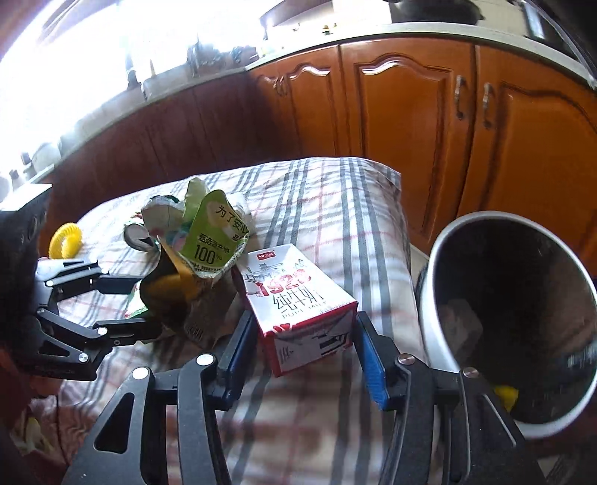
From this vantage point, how far off is pixel (121, 203)?
~41.8 centimetres
Tell me the distance from the viewpoint to pixel (353, 70).
~54.6 centimetres
How much deeper does pixel (274, 103) sit in the image than pixel (375, 350)?
~96.0 centimetres
How far does pixel (407, 108) lie from the point of view of this shot?
~49.0 centimetres
Estimate the camera's range to pixel (361, 168).
~29.1 centimetres
